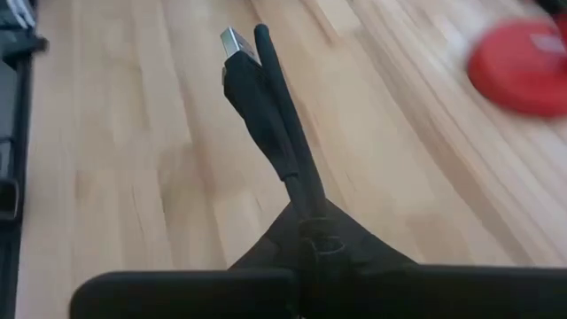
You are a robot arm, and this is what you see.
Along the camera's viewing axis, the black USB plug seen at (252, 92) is 9.9 cm out.
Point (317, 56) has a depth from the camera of 39.2 cm.
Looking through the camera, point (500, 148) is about 31.9 cm away.
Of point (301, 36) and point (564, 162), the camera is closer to point (564, 162).
